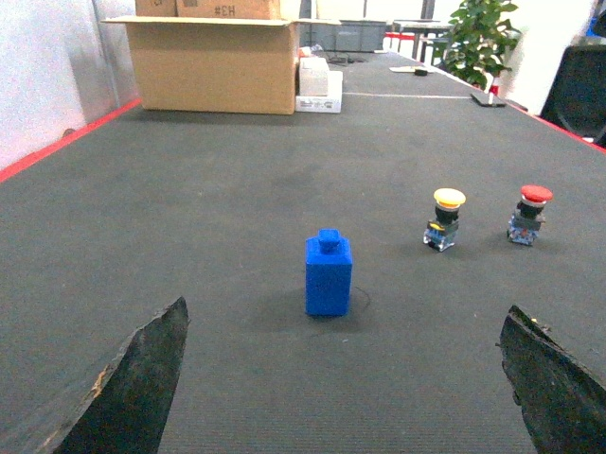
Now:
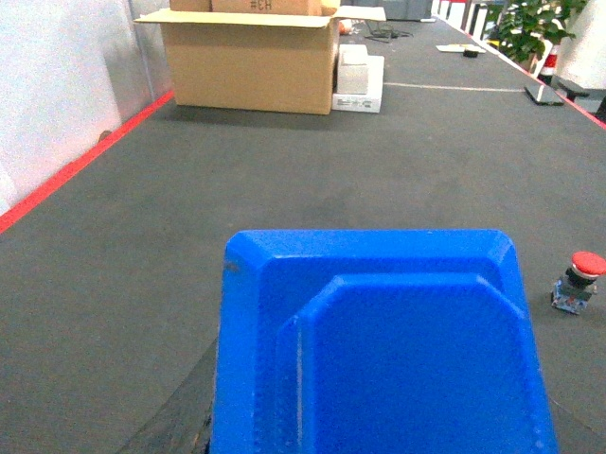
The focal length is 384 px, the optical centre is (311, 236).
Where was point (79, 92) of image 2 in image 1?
[42, 85]
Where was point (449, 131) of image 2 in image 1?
[405, 125]
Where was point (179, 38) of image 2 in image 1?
[144, 40]
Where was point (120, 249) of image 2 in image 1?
[88, 215]
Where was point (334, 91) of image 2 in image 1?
[297, 93]
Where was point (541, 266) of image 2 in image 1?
[496, 214]
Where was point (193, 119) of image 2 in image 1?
[160, 119]
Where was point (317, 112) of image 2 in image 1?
[281, 112]
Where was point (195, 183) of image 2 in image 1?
[163, 165]
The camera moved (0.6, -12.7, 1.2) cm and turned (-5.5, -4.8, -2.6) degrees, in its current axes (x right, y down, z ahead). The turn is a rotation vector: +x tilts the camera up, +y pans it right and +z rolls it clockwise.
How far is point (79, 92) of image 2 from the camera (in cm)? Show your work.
Match in image 1: (42, 85)
Lens distortion: small
With the camera's turn undone = (42, 85) rotated by (5.5, 4.8, 2.6) degrees = (85, 39)
Disparity in y = 39 - 92 = -53 px
Pixels from centre = 39 - 236 = -197 px
Depth = (focal length * move down - pixels from centre * move ahead) / disparity = (384 * (-12.7) - (-197) * 1.2) / (-53) = (-4876.8 - (-236.4)) / (-53) = -4640.4 / (-53) = 87.6 cm
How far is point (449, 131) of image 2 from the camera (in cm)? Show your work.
Match in image 1: (405, 125)
Lens distortion: small
With the camera's turn undone = (405, 125) rotated by (5.5, 4.8, 2.6) degrees = (450, 86)
Disparity in y = 86 - 131 = -45 px
Pixels from centre = 86 - 236 = -150 px
Depth = (focal length * move down - pixels from centre * move ahead) / disparity = (384 * (-12.7) - (-150) * 1.2) / (-45) = (-4876.8 - (-180)) / (-45) = -4696.8 / (-45) = 104.4 cm
